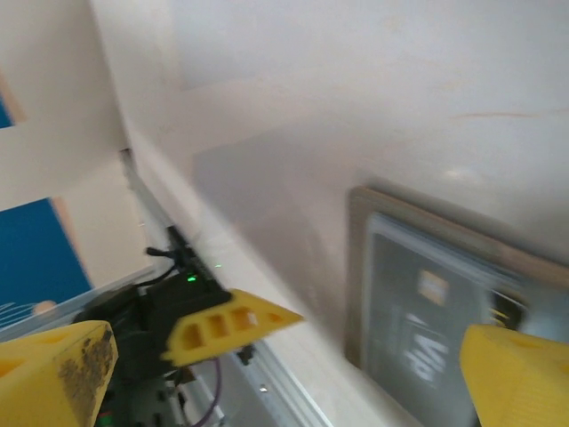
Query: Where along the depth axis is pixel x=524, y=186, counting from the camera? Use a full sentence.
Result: Measured from the camera, pixel x=524, y=186 is 9.1 cm away.
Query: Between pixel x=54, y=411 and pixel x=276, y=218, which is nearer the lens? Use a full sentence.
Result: From the camera's viewpoint, the closer of pixel x=276, y=218 and pixel x=54, y=411 is pixel x=54, y=411.
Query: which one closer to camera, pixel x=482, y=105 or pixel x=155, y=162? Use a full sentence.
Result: For pixel x=482, y=105 versus pixel x=155, y=162, closer to the camera is pixel x=482, y=105.
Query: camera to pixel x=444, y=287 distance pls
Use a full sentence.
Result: From where the picture was taken, pixel x=444, y=287 is about 11.2 cm away.
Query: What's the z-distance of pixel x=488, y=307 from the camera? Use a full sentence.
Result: In camera coordinates, pixel x=488, y=307 has a depth of 10.1 cm.
